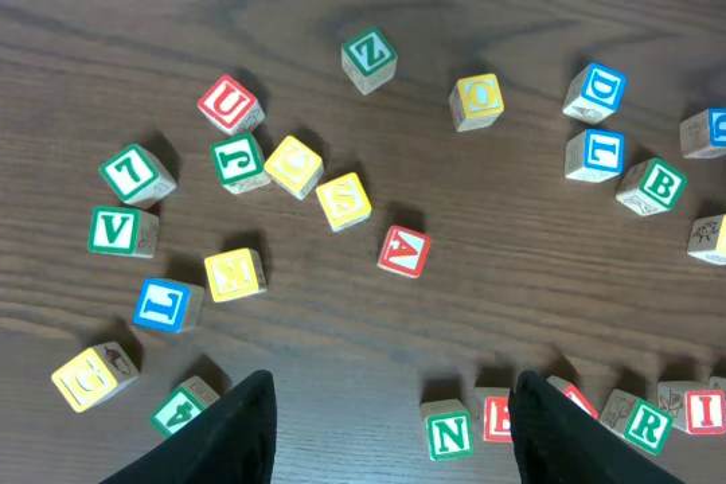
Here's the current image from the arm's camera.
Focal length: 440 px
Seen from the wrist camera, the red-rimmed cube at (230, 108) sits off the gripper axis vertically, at 2.3 centimetres up.
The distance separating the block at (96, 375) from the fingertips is 26.2 centimetres.
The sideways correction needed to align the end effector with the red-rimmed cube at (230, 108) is 10.9 centimetres to the left.
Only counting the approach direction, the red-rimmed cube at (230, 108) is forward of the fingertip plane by 23.7 centimetres.
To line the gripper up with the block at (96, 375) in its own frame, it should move 18.5 centimetres to the left and 12.4 centimetres down.
